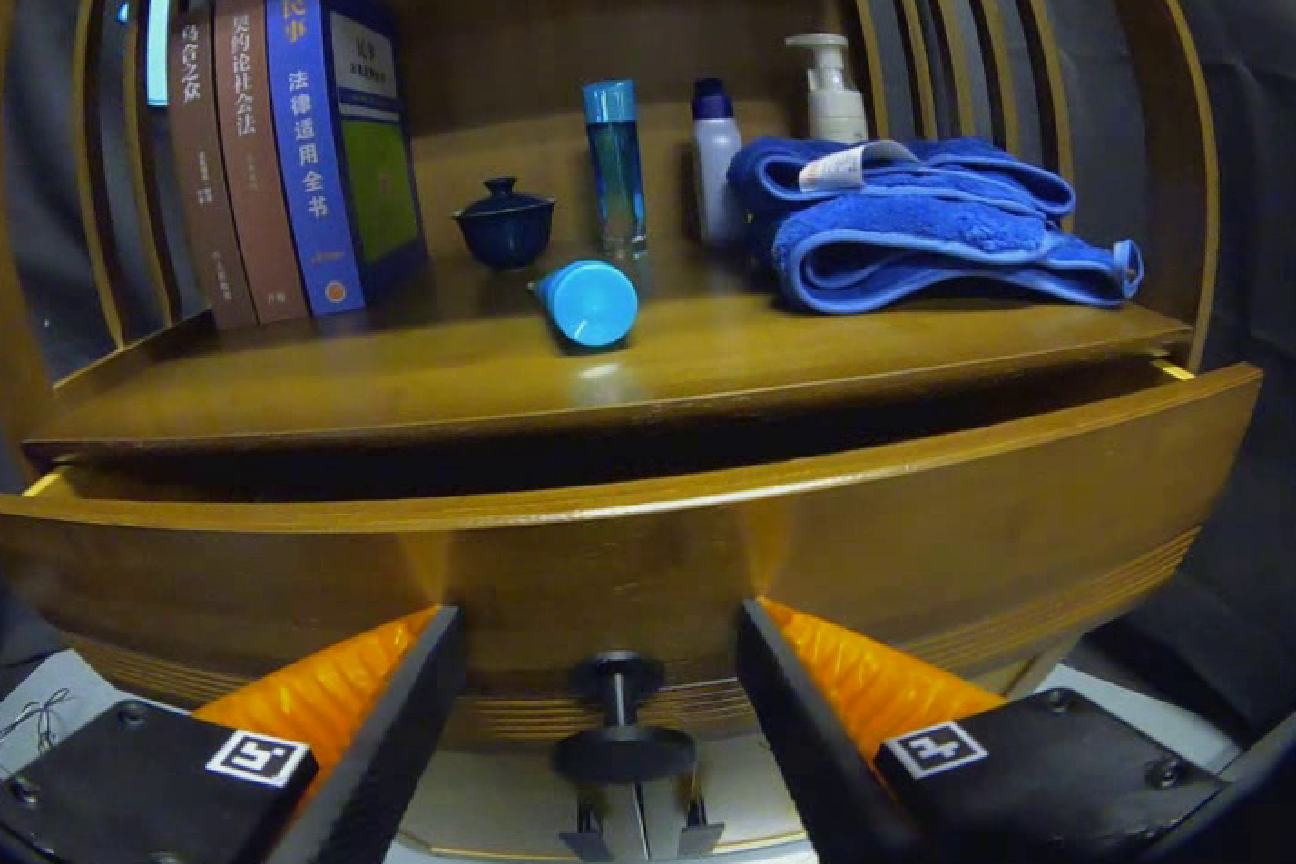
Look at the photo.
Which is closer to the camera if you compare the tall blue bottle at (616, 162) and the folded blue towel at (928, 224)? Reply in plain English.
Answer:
Of the two, the tall blue bottle at (616, 162) and the folded blue towel at (928, 224), the one nearest the camera is the folded blue towel.
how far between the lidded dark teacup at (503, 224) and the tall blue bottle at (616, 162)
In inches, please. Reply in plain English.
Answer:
The Euclidean distance from the lidded dark teacup at (503, 224) to the tall blue bottle at (616, 162) measures 4 inches.
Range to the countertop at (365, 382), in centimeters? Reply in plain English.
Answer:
Seen from the camera, the countertop at (365, 382) lies at a depth of 21 centimeters.
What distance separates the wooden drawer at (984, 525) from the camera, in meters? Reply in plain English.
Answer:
From the viewpoint of this photo, the wooden drawer at (984, 525) is 0.13 meters away.
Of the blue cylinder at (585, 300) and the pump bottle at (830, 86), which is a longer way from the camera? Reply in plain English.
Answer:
Out of the blue cylinder at (585, 300) and the pump bottle at (830, 86), the one further from the camera is the pump bottle.
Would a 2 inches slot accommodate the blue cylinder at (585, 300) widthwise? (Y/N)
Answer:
Y
